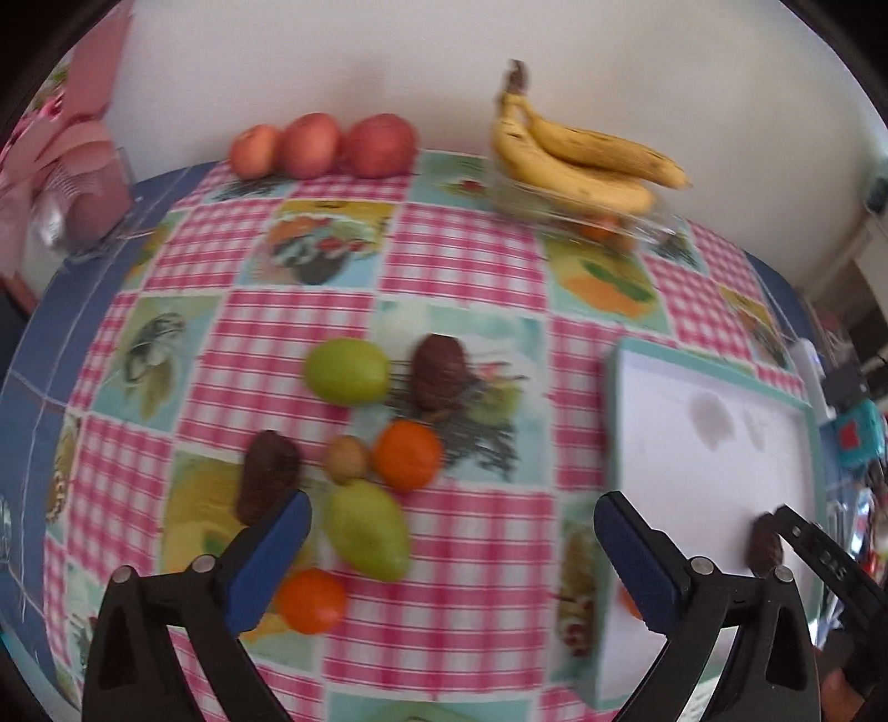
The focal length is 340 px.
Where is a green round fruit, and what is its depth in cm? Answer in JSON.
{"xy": [347, 372], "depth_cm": 17.1}
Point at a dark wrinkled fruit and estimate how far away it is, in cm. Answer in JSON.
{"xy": [272, 462], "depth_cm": 15.1}
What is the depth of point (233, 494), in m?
0.164
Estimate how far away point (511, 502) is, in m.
0.182
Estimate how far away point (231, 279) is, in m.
0.224
